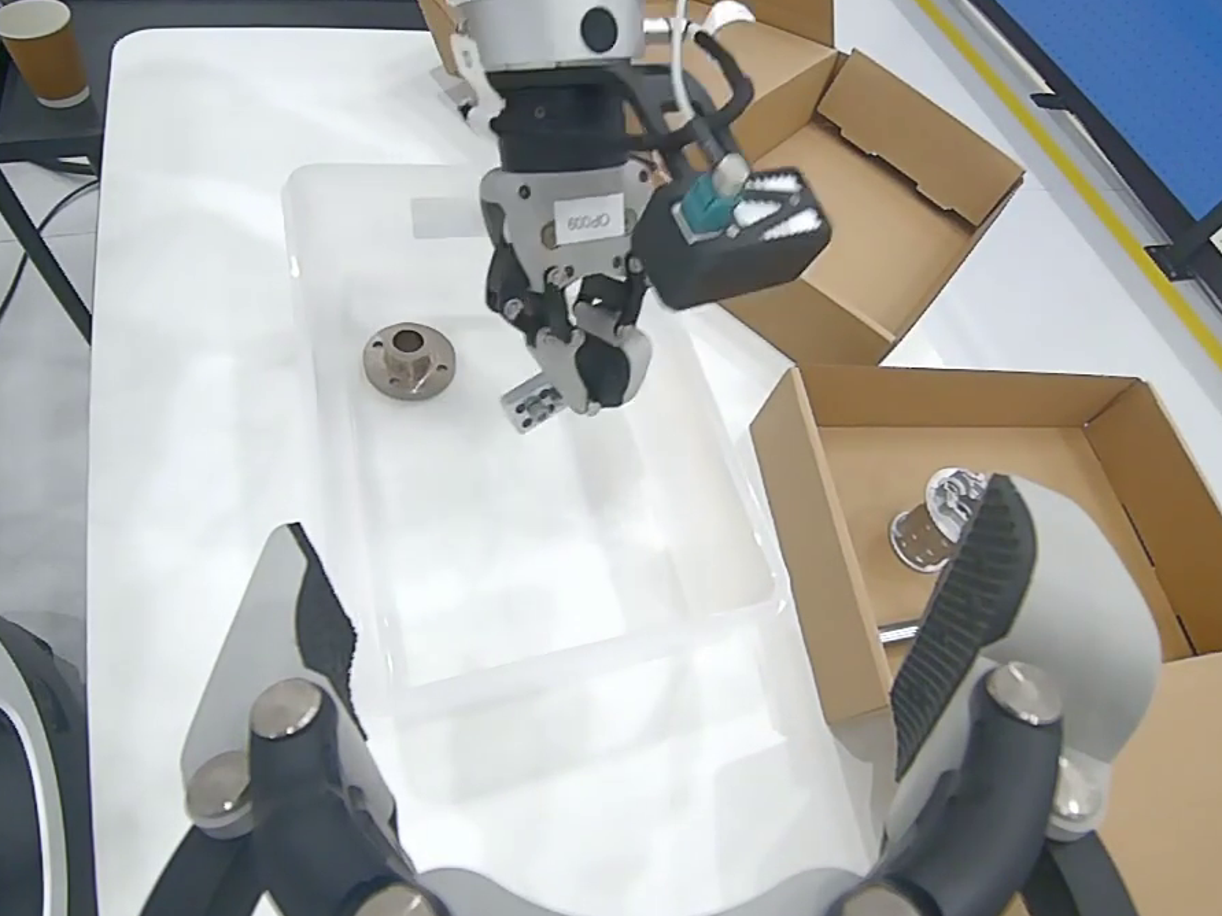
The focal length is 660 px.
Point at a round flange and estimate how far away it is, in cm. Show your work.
Pixel: (410, 366)
Edges: (361, 362), (456, 362)
Apparent span = 456 − 361 = 95 px
Real span ≈ 5.4 cm
Depth = focal length × real span / apparent span = 660 × 5.4 / 95 = 37.5 cm
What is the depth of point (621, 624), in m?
0.36
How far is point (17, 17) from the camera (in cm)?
64.9
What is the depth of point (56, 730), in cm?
52.8
